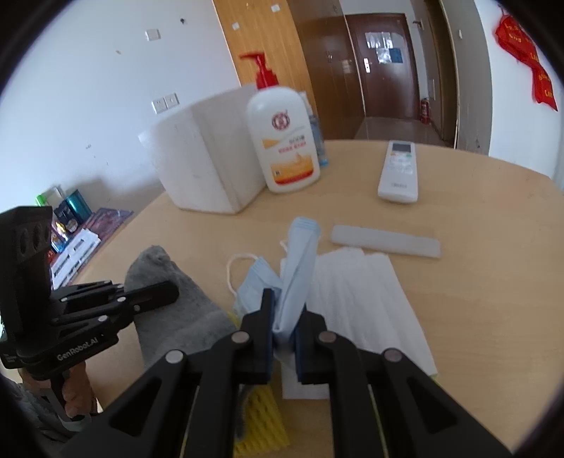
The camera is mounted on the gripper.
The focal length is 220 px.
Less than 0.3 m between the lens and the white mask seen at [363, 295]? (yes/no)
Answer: Yes.
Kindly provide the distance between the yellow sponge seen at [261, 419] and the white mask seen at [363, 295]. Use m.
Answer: Around 0.111 m.
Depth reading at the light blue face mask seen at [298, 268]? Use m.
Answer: Around 0.107 m.
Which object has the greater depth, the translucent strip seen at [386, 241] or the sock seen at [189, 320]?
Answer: The translucent strip.
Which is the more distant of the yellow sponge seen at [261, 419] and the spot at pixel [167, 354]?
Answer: The yellow sponge seen at [261, 419].
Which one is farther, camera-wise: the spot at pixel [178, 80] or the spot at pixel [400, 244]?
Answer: The spot at pixel [178, 80].
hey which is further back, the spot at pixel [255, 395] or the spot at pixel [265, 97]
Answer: The spot at pixel [265, 97].
